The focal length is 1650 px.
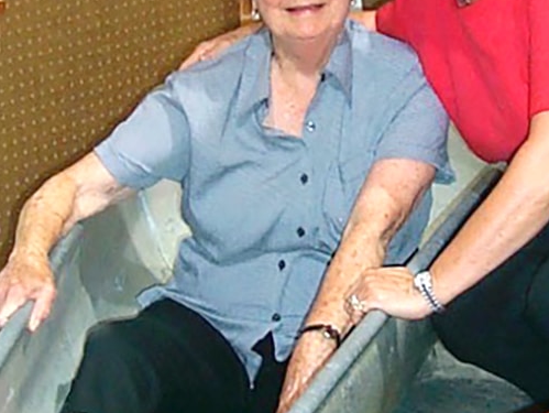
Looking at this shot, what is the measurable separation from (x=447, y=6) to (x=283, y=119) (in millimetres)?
283

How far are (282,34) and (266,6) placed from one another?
47 millimetres

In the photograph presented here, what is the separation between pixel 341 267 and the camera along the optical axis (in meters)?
2.23

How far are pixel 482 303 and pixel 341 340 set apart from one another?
36 centimetres

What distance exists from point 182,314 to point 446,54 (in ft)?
1.74

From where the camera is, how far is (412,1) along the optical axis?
7.92 ft

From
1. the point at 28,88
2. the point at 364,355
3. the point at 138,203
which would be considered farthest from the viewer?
the point at 28,88

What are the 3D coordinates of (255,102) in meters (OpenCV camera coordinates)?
(-0.03, -0.15, 2.35)

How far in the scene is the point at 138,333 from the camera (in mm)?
2272

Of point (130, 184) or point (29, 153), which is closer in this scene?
point (130, 184)

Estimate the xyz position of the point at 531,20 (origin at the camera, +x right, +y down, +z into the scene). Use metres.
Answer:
(0.34, -0.24, 2.14)

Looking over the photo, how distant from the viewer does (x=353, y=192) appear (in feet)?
7.73

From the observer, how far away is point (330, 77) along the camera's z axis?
2337 mm

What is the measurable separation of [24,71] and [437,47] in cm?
118

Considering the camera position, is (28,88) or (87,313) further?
(28,88)

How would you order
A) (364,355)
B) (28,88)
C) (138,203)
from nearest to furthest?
(364,355), (138,203), (28,88)

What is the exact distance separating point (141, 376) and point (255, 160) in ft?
1.19

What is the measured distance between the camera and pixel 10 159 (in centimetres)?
331

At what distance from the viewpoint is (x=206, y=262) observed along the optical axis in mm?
2417

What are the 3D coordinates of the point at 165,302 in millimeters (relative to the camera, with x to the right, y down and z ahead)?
(-160, 140, 2426)

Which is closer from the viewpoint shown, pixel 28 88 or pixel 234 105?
pixel 234 105

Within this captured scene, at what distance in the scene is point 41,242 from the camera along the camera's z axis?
2260mm

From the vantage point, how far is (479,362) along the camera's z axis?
2.59 m
